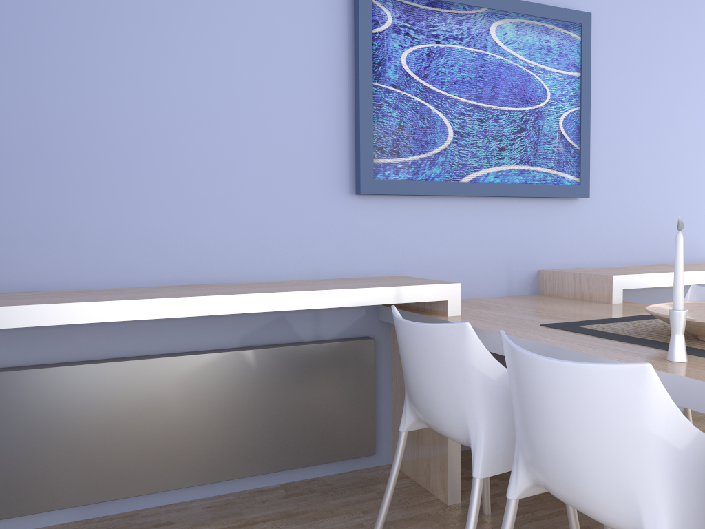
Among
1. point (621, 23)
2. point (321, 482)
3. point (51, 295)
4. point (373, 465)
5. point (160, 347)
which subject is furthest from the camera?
point (621, 23)

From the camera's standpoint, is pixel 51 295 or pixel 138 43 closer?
pixel 51 295

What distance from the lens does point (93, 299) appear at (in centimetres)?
183

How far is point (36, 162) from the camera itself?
6.92ft

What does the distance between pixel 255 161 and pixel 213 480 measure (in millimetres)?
1243

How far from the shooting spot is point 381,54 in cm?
254

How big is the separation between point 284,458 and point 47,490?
850 mm

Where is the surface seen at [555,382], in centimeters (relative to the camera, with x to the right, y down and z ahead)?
(42, 24, 125)

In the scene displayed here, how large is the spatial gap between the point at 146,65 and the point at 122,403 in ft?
4.04

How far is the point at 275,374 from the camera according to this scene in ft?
7.91

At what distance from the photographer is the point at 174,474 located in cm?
227

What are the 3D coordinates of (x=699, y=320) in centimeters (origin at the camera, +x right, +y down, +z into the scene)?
(89, 14, 156)

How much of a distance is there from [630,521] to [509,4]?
7.64 ft

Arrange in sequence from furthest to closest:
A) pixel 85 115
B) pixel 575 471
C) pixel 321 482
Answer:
1. pixel 321 482
2. pixel 85 115
3. pixel 575 471

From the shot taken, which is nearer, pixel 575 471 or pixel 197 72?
pixel 575 471

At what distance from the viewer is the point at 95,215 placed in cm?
219

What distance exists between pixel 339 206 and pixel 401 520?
1243mm

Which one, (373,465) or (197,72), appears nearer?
(197,72)

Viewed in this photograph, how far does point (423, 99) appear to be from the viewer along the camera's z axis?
104 inches

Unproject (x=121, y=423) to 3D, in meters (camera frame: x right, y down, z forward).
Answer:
(-0.83, 0.57, 2.18)

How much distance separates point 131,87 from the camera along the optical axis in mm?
2224

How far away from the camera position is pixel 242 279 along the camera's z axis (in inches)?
95.3

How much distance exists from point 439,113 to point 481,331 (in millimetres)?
1118
